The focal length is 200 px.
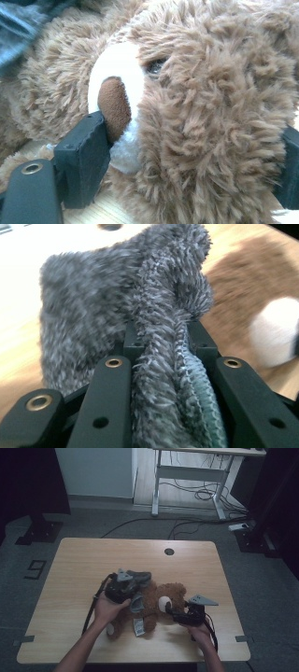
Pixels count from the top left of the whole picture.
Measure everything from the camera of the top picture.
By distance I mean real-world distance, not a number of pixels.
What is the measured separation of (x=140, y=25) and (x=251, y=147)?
0.219ft

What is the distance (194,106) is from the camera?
0.070m

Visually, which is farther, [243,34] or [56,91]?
[56,91]

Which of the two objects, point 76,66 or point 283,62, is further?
point 76,66

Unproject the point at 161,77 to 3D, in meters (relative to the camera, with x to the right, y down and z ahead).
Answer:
(0.005, -0.013, 0.077)

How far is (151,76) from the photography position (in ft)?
0.264

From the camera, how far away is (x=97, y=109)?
98mm

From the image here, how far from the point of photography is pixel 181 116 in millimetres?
71

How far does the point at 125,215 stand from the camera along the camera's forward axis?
143mm

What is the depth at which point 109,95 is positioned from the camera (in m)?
0.089

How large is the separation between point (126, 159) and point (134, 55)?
0.147 ft

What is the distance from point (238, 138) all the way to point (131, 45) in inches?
2.26

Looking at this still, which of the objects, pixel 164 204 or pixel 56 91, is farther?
pixel 56 91

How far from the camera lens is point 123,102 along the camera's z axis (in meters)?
0.087

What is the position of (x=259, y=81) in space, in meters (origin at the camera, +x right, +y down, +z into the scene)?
(0.039, -0.011, 0.069)

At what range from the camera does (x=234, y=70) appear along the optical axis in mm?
68

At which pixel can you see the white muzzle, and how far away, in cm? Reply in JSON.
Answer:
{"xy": [109, 64], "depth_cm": 9.2}

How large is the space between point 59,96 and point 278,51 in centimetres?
14.1
